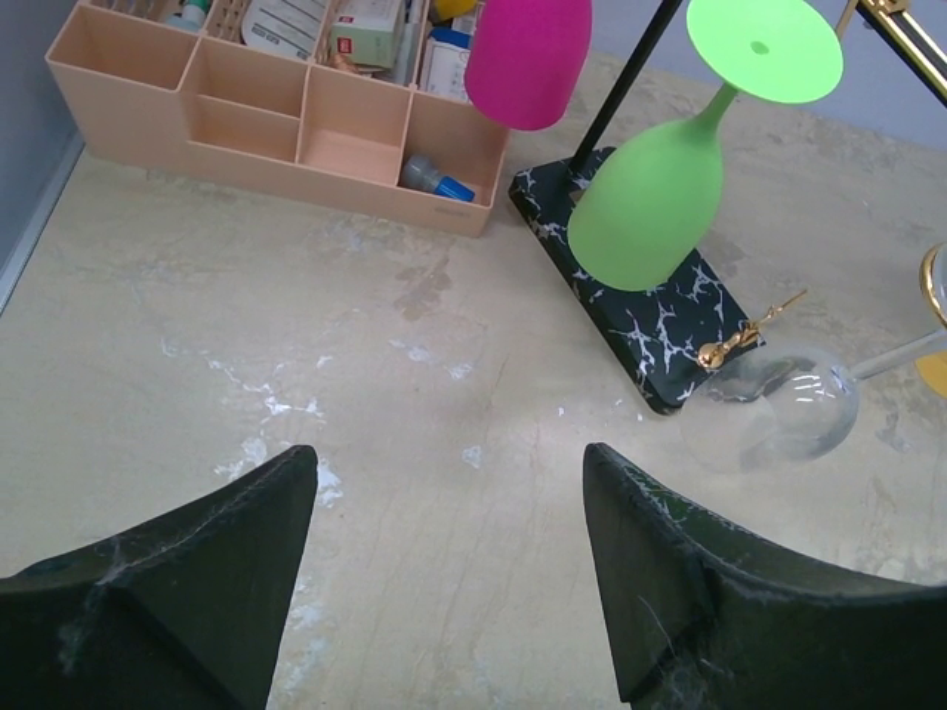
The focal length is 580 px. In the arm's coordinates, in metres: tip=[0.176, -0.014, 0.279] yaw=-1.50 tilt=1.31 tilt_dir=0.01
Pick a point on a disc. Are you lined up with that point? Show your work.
Disc: pixel (771, 48)
Going straight down, the gripper lands at: (366, 576)
Offset right in the picture ≈ 0.141 m
Offset up in the picture ≈ 0.197 m
Picture right, in the arm's axes = (cos(yaw), sin(yaw)) = (cos(-1.50), sin(-1.50)) = (0.071, -0.997)
Picture up, in the arm's axes = (-sin(yaw), cos(yaw)) = (0.997, 0.071)
Move = offset right × picture right + offset up × picture up = 0.141 × (0.071, -0.997) + 0.197 × (0.997, 0.071) = (0.206, -0.127) m
Goal = tip + move = (0.176, -0.014) + (0.206, -0.127) = (0.382, -0.141) m
Length of the move = √(0.206² + (-0.127)²) = 0.242 m
Lined up (within 0.02 m)? 0.242 ≥ 0.02, so no
